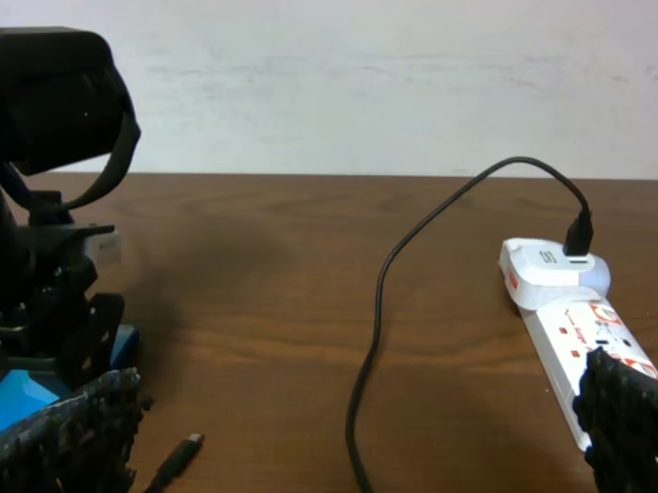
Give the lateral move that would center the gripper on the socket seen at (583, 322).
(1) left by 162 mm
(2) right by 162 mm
(2) right by 162 mm
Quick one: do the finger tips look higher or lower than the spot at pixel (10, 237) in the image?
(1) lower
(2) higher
(1) lower
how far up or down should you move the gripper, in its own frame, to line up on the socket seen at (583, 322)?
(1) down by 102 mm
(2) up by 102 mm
(1) down by 102 mm
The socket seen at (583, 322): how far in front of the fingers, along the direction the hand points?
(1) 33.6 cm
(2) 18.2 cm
(2) 18.2 cm
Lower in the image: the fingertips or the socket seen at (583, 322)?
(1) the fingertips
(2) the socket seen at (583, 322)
(1) the fingertips
